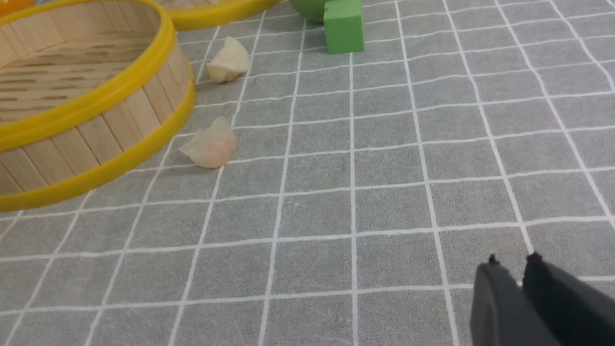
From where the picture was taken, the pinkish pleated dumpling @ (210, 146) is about three hundred forty-five millimetres away.
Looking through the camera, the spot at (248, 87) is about four hundred thirty-one millimetres away.
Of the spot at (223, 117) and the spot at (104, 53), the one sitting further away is the spot at (104, 53).
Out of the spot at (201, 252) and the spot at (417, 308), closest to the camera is the spot at (417, 308).
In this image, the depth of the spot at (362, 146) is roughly three hundred forty-three millimetres.
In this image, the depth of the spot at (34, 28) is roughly four hundred seventy-six millimetres.
